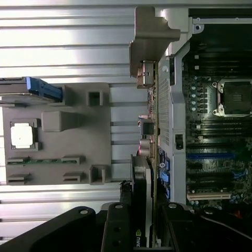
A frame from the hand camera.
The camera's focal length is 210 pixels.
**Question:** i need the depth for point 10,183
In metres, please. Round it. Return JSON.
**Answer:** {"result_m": 0.41}

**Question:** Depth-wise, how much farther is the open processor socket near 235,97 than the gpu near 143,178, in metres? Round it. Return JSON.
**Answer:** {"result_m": 0.27}

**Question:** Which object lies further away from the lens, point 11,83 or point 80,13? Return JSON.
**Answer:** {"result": "point 80,13"}

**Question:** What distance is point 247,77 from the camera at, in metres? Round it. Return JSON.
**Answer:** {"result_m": 0.40}

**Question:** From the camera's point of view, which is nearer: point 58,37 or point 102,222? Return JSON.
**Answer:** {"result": "point 102,222"}

